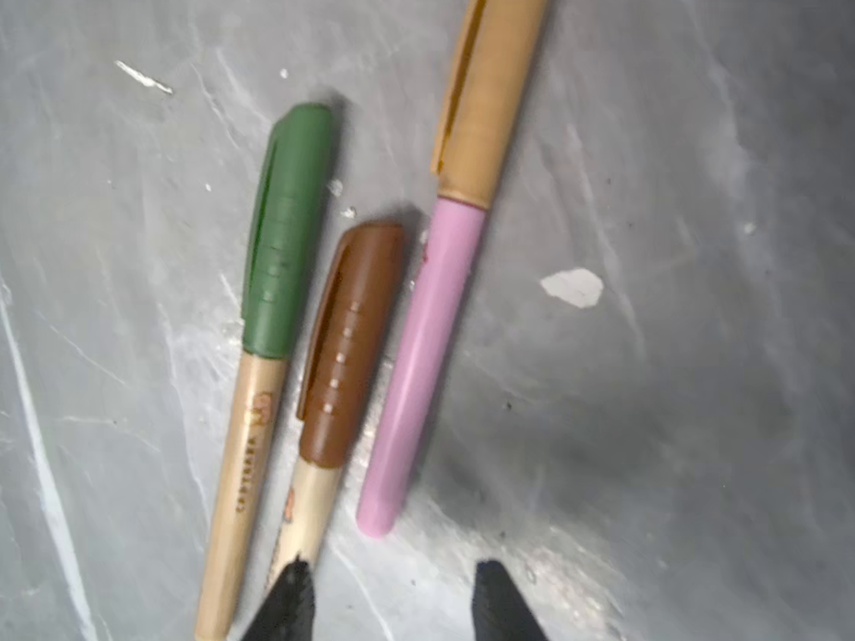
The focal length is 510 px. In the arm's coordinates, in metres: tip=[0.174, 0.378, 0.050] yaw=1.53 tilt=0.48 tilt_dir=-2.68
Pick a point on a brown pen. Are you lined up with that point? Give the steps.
Brown pen: pixel (363, 284)
Going straight down, the gripper lands at: (419, 496)
Error right in the picture ~ -0.012 m
Error up in the picture ~ 0.052 m
Picture right, in the arm's axes = (cos(yaw), sin(yaw)) = (cos(1.53), sin(1.53)) = (0.041, 0.999)
Picture up, in the arm's axes = (-sin(yaw), cos(yaw)) = (-0.999, 0.041)
Move = error right * picture right + error up * picture up = -0.012 * (0.041, 0.999) + 0.052 * (-0.999, 0.041) = (-0.052, -0.010) m
Target = tip + move = (0.174, 0.378) + (-0.052, -0.010) = (0.122, 0.368) m
Distance to move = sqrt((-0.052)**2 + (-0.010)**2) = 0.053 m
Lined up (within 0.02 m)? 0.053 >= 0.02, so no
